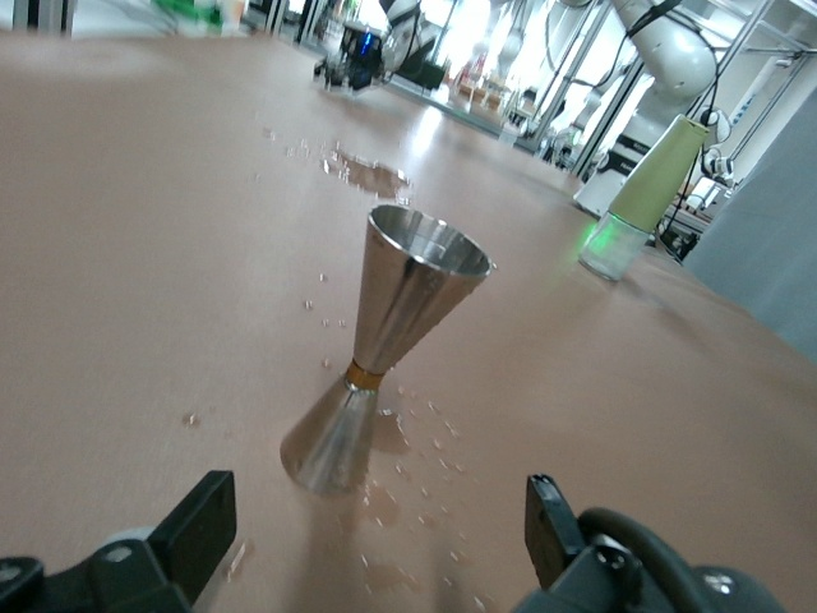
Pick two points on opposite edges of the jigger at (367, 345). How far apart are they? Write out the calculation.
Actual size ≈ 12.6 cm
Opposite edges: (289, 474), (443, 221)
Size in the image = √((443 − 289)² + (474 − 221)²) = 296 px
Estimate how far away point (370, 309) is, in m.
0.18
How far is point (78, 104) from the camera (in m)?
0.45
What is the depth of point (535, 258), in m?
0.66
